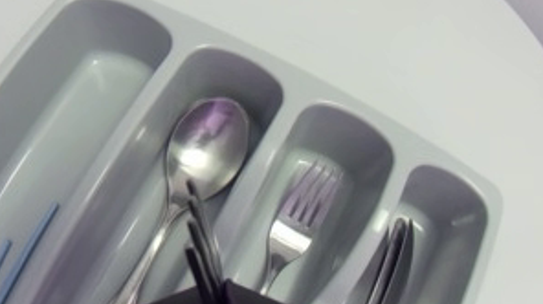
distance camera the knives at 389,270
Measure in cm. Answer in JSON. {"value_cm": 24.0}
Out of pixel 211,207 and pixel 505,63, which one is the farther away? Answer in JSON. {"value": "pixel 505,63"}
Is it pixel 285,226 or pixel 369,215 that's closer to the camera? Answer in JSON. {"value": "pixel 369,215"}
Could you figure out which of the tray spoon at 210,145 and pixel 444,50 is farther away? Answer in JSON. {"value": "pixel 444,50"}
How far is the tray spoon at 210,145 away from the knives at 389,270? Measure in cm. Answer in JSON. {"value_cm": 13.1}
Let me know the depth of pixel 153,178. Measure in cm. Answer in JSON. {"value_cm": 23.7}
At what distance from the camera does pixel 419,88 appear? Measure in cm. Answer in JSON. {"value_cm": 30.1}
